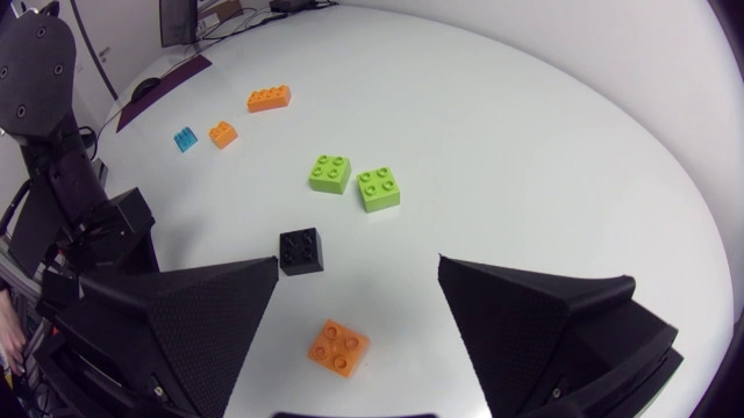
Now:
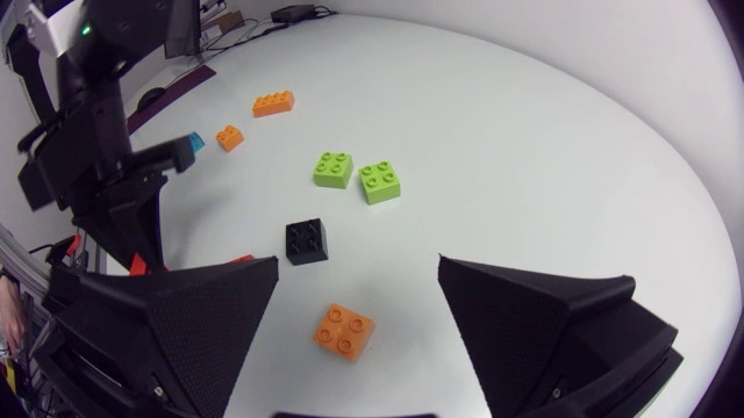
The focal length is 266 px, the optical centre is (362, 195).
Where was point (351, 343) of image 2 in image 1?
[347, 361]
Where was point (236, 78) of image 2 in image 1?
[232, 69]
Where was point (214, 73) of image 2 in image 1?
[210, 64]
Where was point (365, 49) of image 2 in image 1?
[365, 42]
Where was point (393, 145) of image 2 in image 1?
[393, 148]
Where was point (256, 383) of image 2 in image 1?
[251, 395]
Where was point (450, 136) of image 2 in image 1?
[452, 140]
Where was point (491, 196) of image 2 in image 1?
[493, 207]
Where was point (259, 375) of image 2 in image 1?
[254, 387]
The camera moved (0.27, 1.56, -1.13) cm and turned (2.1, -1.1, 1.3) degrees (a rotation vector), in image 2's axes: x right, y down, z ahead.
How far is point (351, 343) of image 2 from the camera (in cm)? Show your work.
Match in image 1: (347, 361)
Lens distortion: too large to triangulate
Depth by eye: about 14.9 cm
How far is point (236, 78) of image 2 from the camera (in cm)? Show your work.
Match in image 1: (232, 69)
Lens distortion: too large to triangulate
Depth by eye: about 55.2 cm
